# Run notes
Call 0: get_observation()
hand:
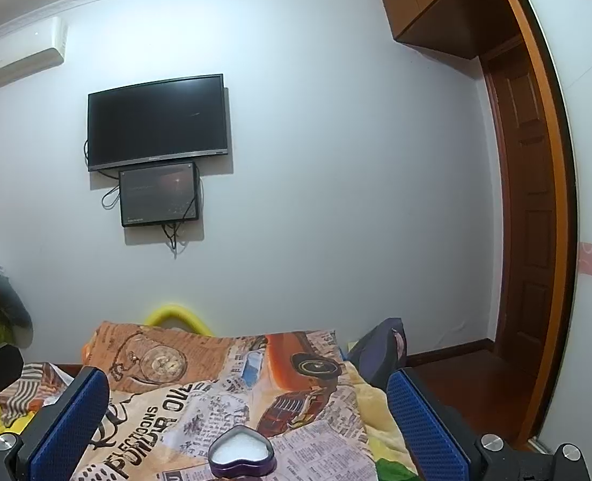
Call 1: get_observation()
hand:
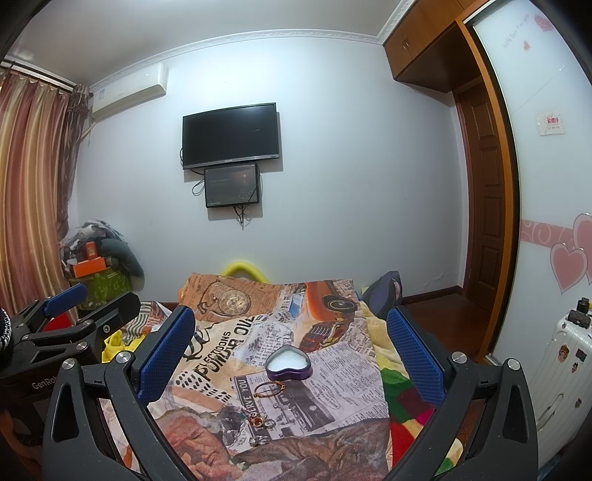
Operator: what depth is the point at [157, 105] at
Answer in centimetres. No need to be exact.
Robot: 146 cm
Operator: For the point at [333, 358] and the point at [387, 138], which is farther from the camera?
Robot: the point at [387, 138]
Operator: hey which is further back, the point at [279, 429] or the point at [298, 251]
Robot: the point at [298, 251]
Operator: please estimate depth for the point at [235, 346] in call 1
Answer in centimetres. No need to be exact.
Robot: 56 cm
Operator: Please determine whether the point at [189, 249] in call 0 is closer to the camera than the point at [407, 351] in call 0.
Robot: yes
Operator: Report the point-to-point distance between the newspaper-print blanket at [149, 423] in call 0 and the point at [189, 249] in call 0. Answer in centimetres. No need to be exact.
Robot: 118 cm
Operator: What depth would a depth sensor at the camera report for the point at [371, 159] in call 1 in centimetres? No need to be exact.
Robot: 161 cm
